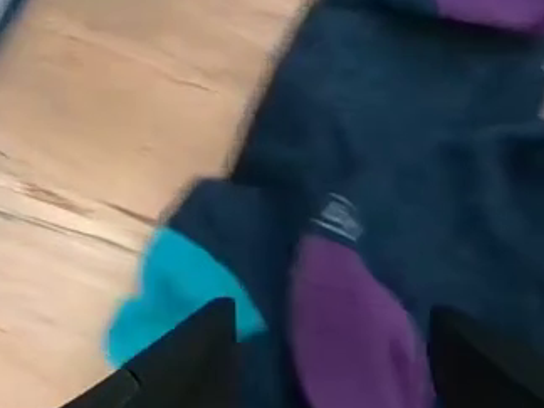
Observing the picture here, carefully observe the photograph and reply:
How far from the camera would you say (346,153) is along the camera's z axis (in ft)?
0.480

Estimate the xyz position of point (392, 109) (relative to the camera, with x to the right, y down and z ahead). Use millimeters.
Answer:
(33, -26, 150)

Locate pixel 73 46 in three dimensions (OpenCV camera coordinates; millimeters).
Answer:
(-60, -47, 168)

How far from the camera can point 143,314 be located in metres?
0.142

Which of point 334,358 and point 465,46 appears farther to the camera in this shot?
point 465,46

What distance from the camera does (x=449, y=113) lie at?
0.153m

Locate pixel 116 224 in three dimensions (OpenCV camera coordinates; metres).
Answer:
(-0.045, 0.006, 0.158)

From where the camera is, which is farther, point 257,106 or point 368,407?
point 257,106

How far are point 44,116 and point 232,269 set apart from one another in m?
0.075

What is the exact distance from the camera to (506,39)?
0.513 feet

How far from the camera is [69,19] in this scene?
0.557ft

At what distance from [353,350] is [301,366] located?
0.013 m

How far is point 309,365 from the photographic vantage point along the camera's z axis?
0.131 meters

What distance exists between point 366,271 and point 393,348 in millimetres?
20

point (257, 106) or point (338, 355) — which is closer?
point (338, 355)

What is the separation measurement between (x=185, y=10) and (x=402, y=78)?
69 millimetres

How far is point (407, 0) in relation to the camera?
0.491 ft

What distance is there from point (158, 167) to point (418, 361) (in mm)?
90

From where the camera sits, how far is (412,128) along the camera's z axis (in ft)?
0.494

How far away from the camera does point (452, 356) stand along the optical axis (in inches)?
3.60

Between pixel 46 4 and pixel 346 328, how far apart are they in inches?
5.20
